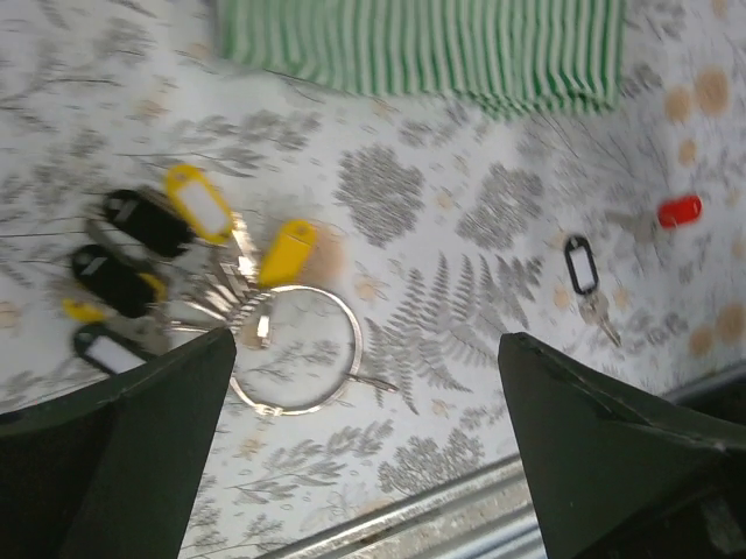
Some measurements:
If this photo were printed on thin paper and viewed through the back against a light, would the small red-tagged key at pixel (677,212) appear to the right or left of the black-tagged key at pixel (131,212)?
left

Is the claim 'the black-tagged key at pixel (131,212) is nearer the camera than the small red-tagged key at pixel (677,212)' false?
no

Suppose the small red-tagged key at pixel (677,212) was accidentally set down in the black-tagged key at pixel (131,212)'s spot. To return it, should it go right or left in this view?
right

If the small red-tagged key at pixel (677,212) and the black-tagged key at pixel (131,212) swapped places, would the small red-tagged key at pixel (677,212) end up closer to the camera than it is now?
yes

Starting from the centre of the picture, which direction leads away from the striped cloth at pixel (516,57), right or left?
left

